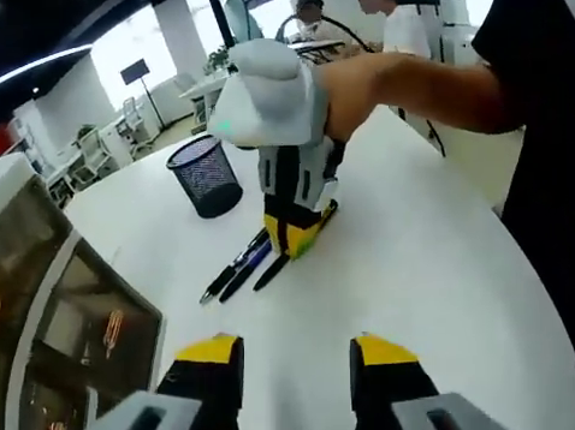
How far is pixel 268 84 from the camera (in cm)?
13.5

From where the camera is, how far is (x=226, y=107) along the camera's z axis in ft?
0.512

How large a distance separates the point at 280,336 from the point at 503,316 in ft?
0.665

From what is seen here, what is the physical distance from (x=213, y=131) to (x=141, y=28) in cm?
519.8

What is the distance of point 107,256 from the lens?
1.265 feet

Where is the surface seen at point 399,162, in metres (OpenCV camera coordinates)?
(0.166, -0.078, 0.344)

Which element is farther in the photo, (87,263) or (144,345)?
(144,345)

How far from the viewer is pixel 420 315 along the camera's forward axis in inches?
7.14

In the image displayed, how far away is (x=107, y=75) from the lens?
3.485 m

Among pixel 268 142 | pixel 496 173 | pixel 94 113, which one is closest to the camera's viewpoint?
pixel 268 142

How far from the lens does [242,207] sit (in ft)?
1.208

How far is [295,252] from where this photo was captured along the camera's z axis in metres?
0.252

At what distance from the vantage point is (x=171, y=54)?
3.594 meters

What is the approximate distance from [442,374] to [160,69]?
5207 mm

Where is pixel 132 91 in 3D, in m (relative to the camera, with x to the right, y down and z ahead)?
(-3.030, -2.400, 3.850)

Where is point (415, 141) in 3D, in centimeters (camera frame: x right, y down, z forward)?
(21.6, -12.7, 37.9)

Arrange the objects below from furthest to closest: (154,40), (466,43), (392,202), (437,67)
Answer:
1. (154,40)
2. (466,43)
3. (392,202)
4. (437,67)

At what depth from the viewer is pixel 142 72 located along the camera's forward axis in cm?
361.2

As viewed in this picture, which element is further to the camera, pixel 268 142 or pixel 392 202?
pixel 392 202

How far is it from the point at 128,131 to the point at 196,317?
4524 mm

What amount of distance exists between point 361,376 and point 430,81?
24.7 cm

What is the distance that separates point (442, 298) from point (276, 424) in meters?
0.175

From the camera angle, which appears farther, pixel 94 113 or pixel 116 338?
pixel 94 113
